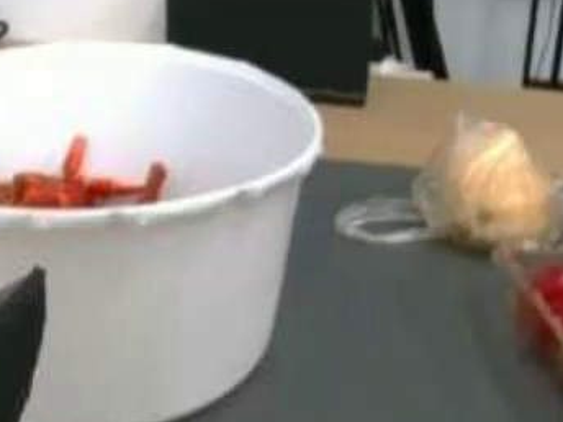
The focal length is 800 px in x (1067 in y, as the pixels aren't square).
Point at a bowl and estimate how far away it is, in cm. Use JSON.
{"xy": [166, 288], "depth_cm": 33.6}
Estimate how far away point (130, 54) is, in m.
0.497
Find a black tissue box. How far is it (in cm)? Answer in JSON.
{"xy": [290, 18], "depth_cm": 75.1}
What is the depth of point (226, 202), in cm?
32.9
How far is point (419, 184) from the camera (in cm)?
55.9
